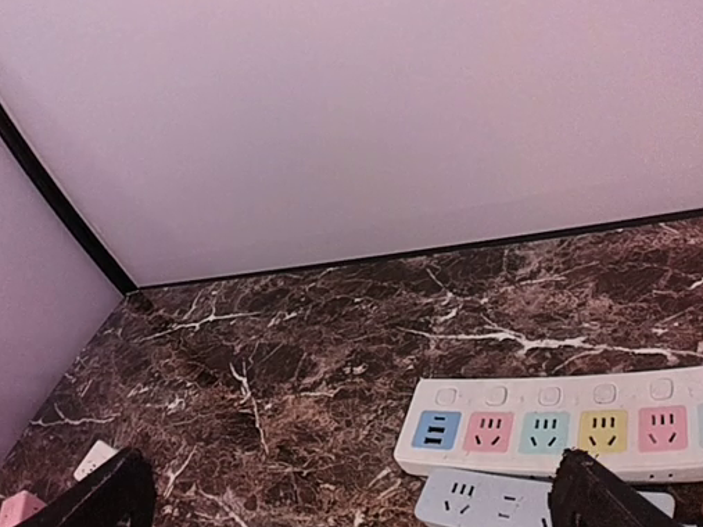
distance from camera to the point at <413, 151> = 52 centimetres
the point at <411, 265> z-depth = 57 centimetres
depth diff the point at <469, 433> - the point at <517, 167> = -15 centimetres
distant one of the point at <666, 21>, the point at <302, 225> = The point at <302, 225>
